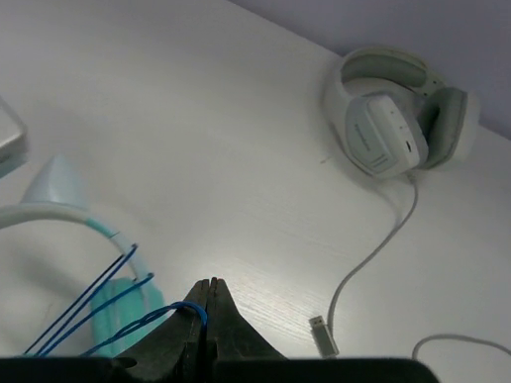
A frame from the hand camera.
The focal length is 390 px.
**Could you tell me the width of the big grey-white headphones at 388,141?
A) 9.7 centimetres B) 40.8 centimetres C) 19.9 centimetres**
C

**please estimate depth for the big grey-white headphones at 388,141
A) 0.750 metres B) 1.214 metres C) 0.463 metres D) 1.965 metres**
C

